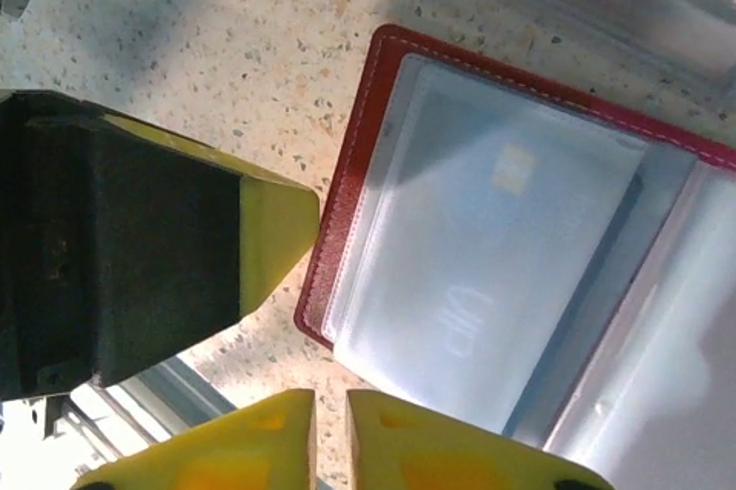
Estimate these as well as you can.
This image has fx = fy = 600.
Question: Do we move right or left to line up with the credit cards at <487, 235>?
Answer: It's right for the credit cards at <487, 235>.

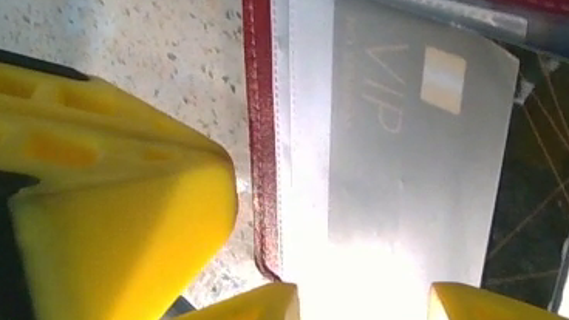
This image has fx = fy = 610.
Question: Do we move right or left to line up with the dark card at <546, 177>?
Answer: It's right for the dark card at <546, 177>.

